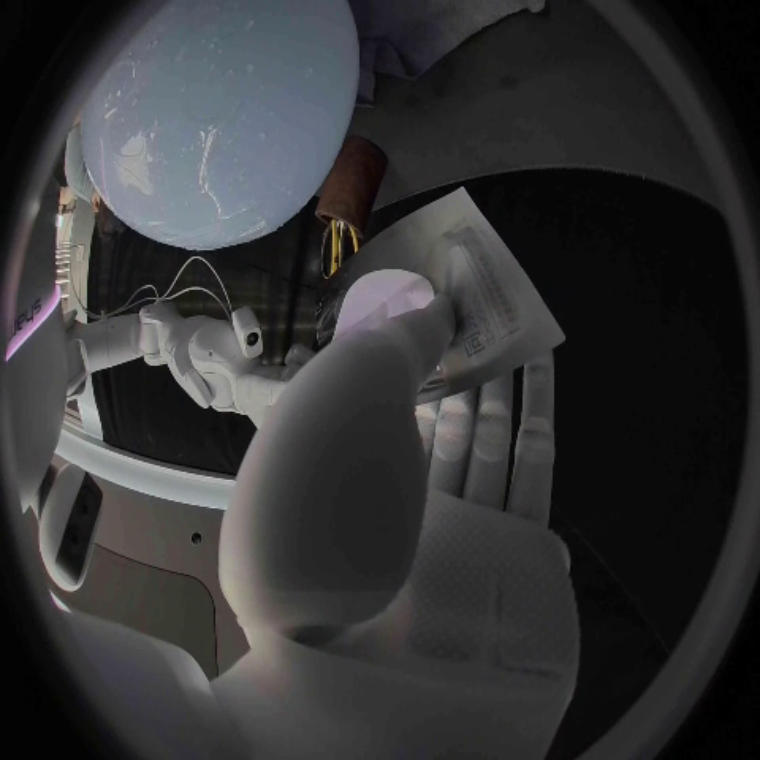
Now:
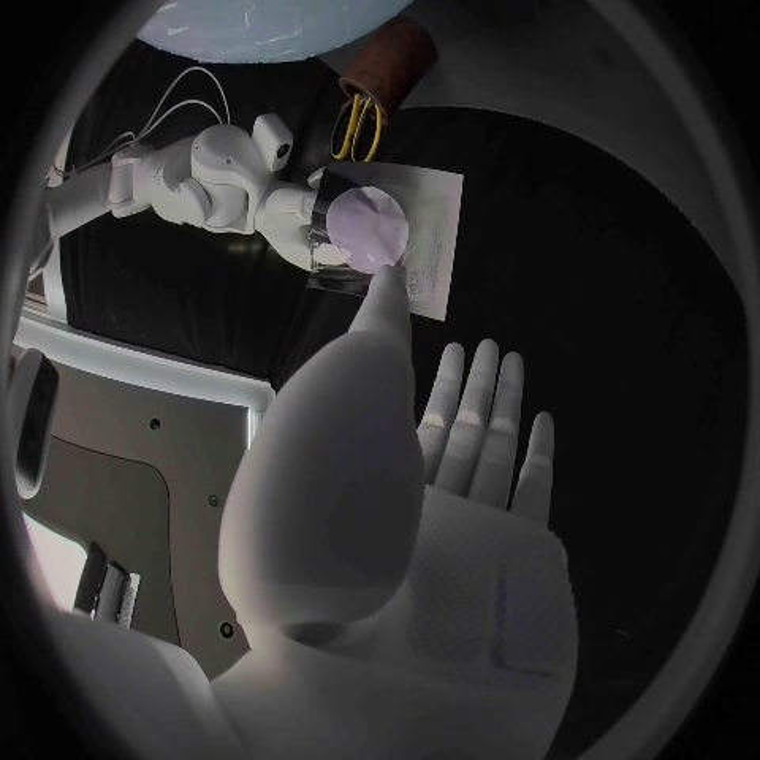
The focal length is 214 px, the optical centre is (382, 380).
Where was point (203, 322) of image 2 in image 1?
[236, 439]
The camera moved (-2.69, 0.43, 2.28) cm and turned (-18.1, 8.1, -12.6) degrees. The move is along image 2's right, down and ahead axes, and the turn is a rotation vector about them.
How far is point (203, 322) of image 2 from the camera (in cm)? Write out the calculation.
Match in image 1: (236, 439)
Lens distortion: too large to triangulate
Estimated depth: about 105.5 cm
